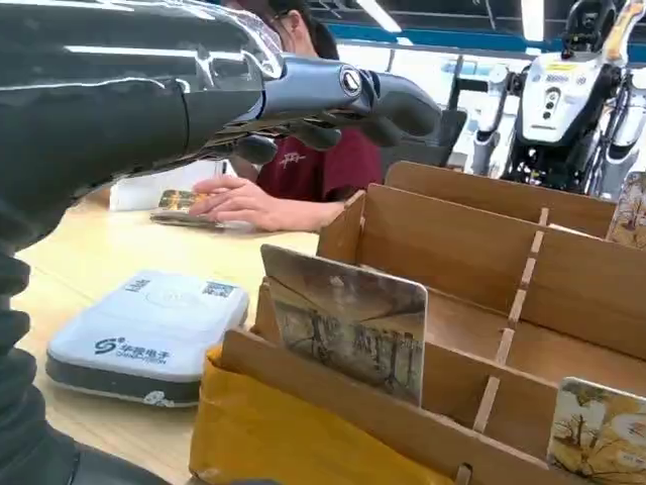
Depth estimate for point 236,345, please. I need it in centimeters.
roughly 16 cm
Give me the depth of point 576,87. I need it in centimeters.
roughly 161 cm
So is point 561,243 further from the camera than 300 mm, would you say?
no
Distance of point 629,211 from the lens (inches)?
roughly 8 in
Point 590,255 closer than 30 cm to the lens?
yes
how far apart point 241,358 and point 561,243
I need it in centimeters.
roughly 15 cm
